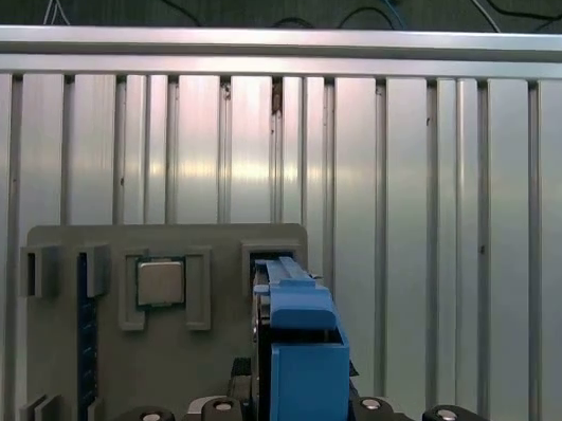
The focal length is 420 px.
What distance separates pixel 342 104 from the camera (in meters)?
0.33

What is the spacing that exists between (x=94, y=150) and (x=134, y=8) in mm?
1028

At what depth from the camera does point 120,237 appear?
0.988 feet

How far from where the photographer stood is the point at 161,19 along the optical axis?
45.71 inches

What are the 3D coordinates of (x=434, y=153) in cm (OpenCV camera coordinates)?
(11.9, -4.4, 33.2)

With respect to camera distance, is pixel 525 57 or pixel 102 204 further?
pixel 525 57

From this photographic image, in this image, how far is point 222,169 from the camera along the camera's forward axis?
0.32 metres

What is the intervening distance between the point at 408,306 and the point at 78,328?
23.7 centimetres

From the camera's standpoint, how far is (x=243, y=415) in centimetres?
11.1

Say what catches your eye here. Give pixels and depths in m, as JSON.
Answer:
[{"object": "holder", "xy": [211, 249], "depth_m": 0.303}, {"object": "small square processor chip", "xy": [160, 282], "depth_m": 0.294}, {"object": "blue carrier", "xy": [298, 323], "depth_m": 0.114}]

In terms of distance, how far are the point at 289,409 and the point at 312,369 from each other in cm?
1.2

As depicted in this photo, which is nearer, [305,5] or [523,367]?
[523,367]

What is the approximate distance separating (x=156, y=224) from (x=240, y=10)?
103.9 centimetres

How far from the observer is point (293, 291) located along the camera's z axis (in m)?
0.13

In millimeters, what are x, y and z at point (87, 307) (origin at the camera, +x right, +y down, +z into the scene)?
(-134, 67, 283)

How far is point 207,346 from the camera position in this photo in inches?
11.91

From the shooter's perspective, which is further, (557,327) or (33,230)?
(557,327)

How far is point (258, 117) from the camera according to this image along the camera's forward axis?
32.1 cm
